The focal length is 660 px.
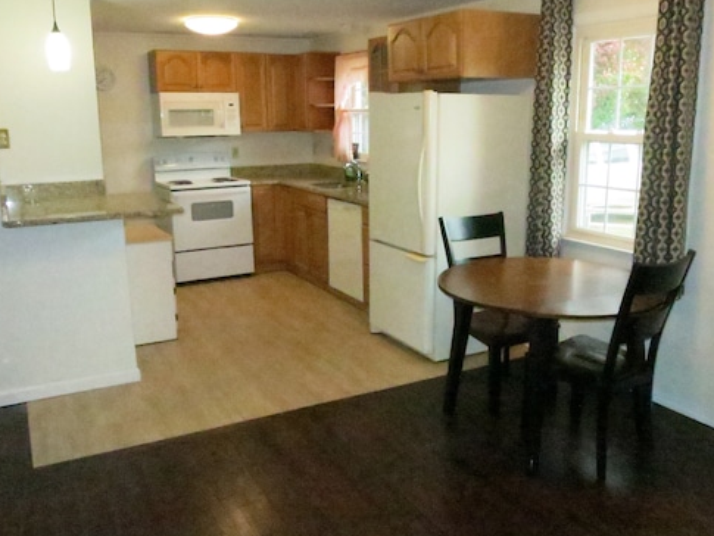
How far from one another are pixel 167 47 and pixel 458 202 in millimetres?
3662

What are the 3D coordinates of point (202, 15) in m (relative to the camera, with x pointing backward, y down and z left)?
(-4.79, -1.83, 1.12)

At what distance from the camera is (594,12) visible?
364 cm

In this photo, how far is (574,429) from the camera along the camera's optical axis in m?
3.30

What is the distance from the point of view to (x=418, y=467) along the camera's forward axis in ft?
9.78

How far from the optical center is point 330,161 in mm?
6827

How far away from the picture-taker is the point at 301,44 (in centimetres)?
681

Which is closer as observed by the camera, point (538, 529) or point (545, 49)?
point (538, 529)

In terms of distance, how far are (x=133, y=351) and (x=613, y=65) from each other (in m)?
3.21

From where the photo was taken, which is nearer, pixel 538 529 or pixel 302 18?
pixel 538 529

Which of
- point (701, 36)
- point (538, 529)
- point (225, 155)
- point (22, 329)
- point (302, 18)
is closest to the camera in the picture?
point (538, 529)

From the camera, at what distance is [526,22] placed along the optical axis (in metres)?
3.95

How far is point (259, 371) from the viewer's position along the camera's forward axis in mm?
4088

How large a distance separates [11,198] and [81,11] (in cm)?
117

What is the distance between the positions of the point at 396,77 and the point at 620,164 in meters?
1.57

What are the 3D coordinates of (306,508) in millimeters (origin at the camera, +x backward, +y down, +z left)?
(-2680, 961, 200)

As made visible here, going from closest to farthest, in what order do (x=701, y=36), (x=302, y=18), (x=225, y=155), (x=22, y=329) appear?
1. (x=701, y=36)
2. (x=22, y=329)
3. (x=302, y=18)
4. (x=225, y=155)

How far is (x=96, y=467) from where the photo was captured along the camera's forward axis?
3023mm

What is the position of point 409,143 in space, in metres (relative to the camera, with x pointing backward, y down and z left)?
(-3.96, -0.75, -0.32)

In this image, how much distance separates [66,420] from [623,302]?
278 centimetres

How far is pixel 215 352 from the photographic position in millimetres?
4416

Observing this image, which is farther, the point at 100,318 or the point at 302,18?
the point at 302,18

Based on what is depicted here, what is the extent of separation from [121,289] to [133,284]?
622mm
